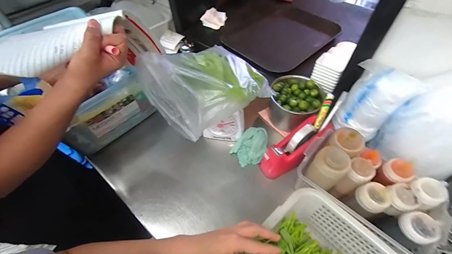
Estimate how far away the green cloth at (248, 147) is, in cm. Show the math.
Opposite edges: (266, 130), (238, 162)
Real size ≈ 12.3 cm
Apparent size = √((266 - 238)² + (162 - 130)²) = 43 px
Focal length ≈ 210 px
Depth = focal length × real size / apparent size = 210 × 12.3 / 43 = 60.1 cm
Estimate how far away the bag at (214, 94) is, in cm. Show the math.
Opposite edges: (168, 124), (258, 71)
Real size ≈ 22.9 cm
Apparent size = √((258 - 168)² + (124 - 71)²) = 104 px
Depth = focal length × real size / apparent size = 210 × 22.9 / 104 = 46.2 cm
